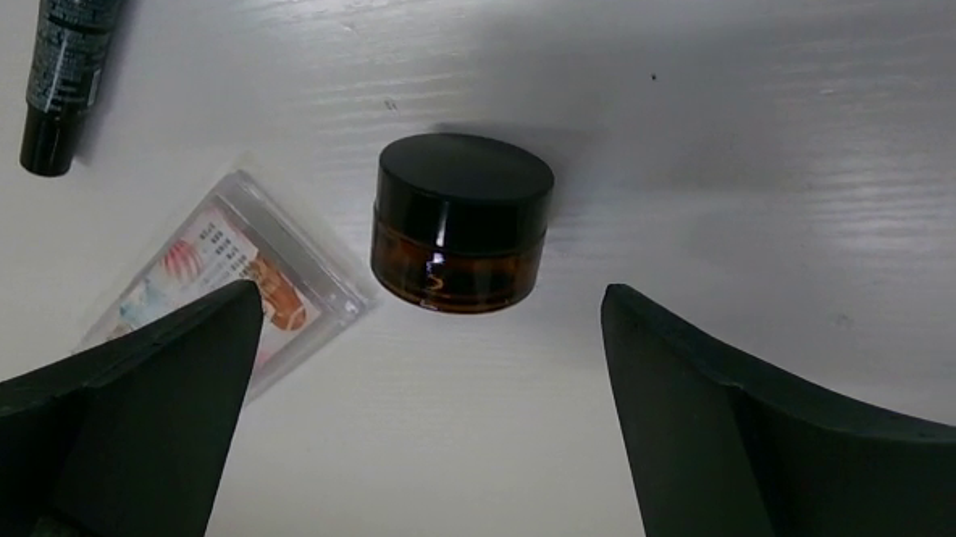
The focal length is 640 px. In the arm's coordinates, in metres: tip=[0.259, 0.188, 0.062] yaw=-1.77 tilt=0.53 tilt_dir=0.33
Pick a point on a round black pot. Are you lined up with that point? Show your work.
Round black pot: pixel (462, 223)
Where the gripper would land: (435, 287)
Gap right in the image ≈ 0.007 m
Gap up in the image ≈ 0.018 m
Image right, in the arm's axes = (cos(yaw), sin(yaw)) = (cos(-1.77), sin(-1.77)) = (-0.198, -0.980)
Image up, in the arm's axes = (-sin(yaw), cos(yaw)) = (0.980, -0.198)
Move = gap right × image right + gap up × image up = 0.007 × (-0.198, -0.980) + 0.018 × (0.980, -0.198) = (0.016, -0.010) m
New position = tip + move = (0.259, 0.188) + (0.016, -0.010) = (0.275, 0.178) m
Distance to move = √(0.016² + (-0.010)²) = 0.019 m
Lined up (within 0.02 m)? 0.019 < 0.02, so yes
